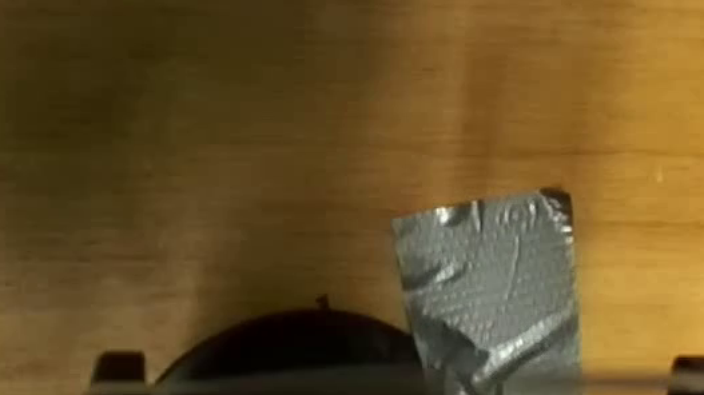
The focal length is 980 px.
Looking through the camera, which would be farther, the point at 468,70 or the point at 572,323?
the point at 572,323

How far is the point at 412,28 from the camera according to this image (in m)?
0.252

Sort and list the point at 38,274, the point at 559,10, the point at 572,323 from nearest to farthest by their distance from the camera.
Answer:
the point at 38,274, the point at 559,10, the point at 572,323

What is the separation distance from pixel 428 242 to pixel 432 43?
0.171ft

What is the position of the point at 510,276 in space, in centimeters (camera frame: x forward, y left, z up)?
(27.4, -4.2, -2.2)

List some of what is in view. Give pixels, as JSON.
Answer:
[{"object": "elastic band", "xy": [299, 386]}]

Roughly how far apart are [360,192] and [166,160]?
0.051 metres

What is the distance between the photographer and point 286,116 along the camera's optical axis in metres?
0.248

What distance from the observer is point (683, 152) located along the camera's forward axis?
0.278 meters

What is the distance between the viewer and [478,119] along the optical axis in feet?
0.857

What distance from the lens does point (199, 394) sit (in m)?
0.248

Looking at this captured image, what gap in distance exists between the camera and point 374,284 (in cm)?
26.4

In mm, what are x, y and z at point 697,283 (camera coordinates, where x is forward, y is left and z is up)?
(289, -96, -25)

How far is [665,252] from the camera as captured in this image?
28.4 centimetres

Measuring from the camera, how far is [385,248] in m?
0.263

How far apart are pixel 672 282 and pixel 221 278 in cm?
12.7

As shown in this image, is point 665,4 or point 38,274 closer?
point 38,274

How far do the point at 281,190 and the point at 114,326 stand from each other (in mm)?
56
